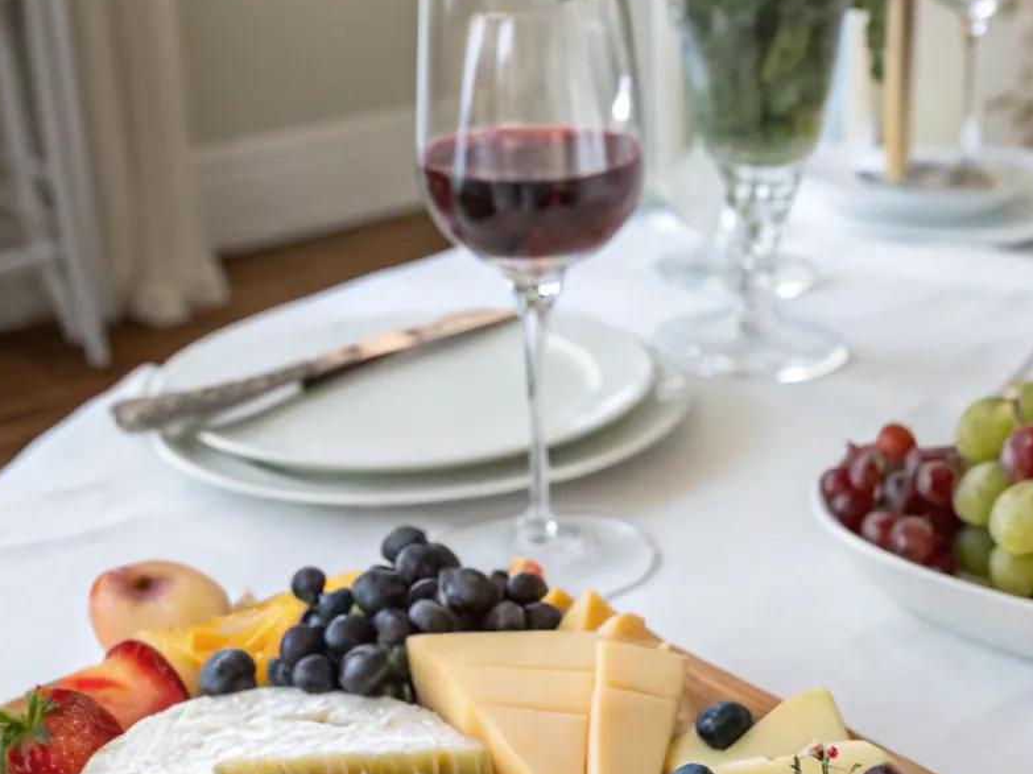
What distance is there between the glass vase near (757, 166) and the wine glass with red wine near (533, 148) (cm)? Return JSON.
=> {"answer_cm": 22.7}
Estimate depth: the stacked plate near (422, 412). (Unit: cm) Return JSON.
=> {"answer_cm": 97.6}
